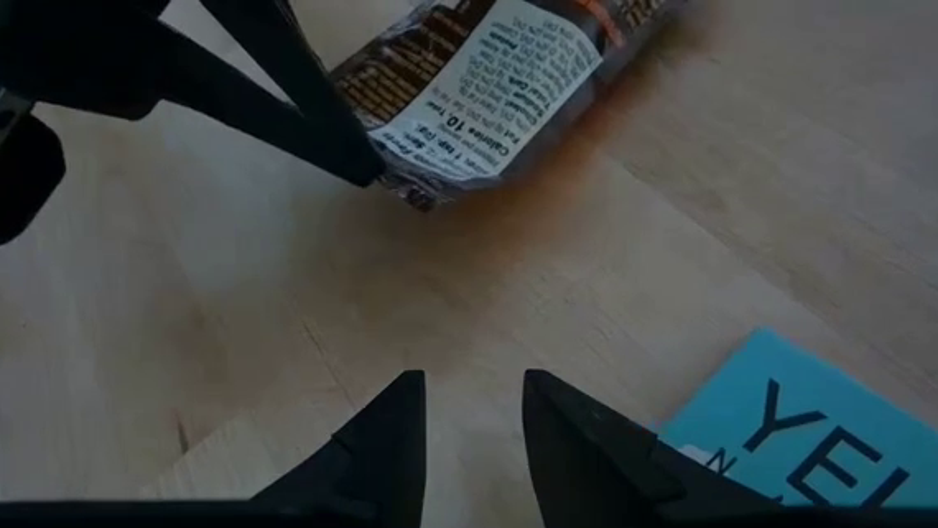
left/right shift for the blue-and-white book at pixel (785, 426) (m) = right: 0.064
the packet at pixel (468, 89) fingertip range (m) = 0.095
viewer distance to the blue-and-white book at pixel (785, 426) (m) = 0.108
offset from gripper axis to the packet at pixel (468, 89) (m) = right: 0.003; up: 0.058
